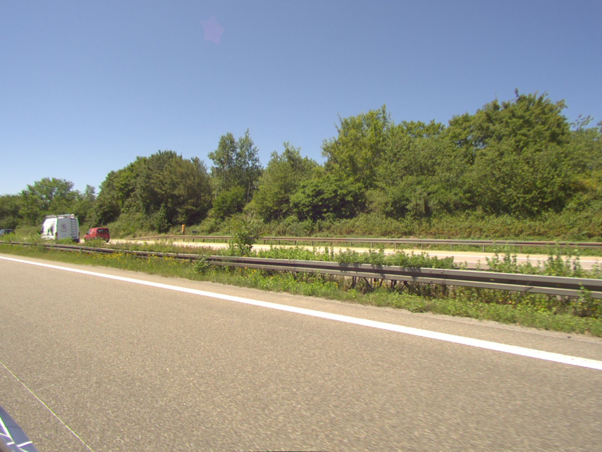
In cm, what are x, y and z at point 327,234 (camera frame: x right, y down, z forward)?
(261, 76, 3679)

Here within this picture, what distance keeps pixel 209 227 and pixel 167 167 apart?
13.9 meters

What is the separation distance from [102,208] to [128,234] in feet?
47.0

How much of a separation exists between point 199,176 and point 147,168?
359 inches

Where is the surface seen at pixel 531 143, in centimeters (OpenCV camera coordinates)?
(1762, -610, 2913)

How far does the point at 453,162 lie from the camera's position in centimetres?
3187

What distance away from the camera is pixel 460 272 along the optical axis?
721 centimetres

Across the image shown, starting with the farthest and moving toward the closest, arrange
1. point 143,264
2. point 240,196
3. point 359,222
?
1. point 240,196
2. point 359,222
3. point 143,264

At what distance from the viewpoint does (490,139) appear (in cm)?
3220

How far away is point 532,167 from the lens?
28.1m

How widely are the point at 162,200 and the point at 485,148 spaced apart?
45.3 m

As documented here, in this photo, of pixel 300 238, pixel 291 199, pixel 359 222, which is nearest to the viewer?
pixel 359 222

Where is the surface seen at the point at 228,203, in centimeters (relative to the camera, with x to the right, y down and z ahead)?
(-935, -282, 4810)

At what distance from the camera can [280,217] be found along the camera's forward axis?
4236 cm

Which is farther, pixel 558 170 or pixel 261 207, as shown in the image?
pixel 261 207

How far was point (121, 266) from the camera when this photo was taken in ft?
46.7

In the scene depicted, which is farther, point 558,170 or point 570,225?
point 558,170

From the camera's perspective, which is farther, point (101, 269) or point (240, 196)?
point (240, 196)

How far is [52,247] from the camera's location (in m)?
21.9

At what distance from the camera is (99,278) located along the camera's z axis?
11.6m

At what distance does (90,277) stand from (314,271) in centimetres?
745

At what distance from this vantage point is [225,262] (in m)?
11.4

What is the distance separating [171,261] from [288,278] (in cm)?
558
